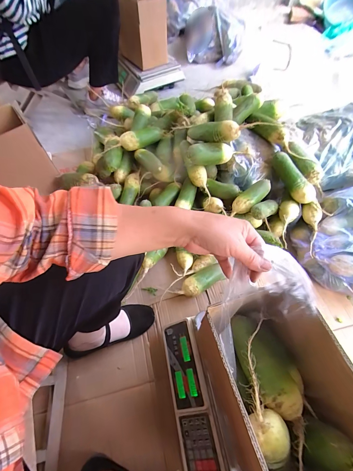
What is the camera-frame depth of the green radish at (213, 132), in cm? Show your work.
Opposite edges: (187, 131), (240, 131)
True size across the line of sight ≈ 16.6 cm
Size in the image = 240 − 187 = 53 px
Focal length ≈ 240 px
Distance from the camera = focal length × true size / size in the image = 240 × 16.6 / 53 = 75.2 cm
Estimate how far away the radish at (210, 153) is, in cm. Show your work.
Opposite edges: (187, 154), (232, 154)
True size across the line of sight ≈ 14.2 cm
Size in the image = 232 − 187 = 45 px
Distance from the camera = focal length × true size / size in the image = 240 × 14.2 / 45 = 75.7 cm
